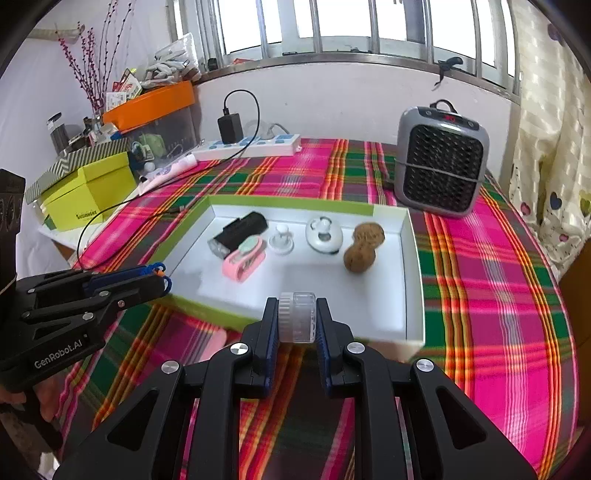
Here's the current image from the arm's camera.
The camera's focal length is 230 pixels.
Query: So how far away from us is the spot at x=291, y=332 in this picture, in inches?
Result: 4.2 inches or so.
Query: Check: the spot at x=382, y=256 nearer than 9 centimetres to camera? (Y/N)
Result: N
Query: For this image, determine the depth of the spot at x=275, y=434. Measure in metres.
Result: It's 0.113 metres away.
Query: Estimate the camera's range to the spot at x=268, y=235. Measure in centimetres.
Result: Maybe 25.3 centimetres.
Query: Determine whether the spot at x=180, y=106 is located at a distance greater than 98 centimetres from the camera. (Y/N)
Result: N
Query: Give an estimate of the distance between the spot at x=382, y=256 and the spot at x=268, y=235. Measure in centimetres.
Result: My estimate is 12.5 centimetres.
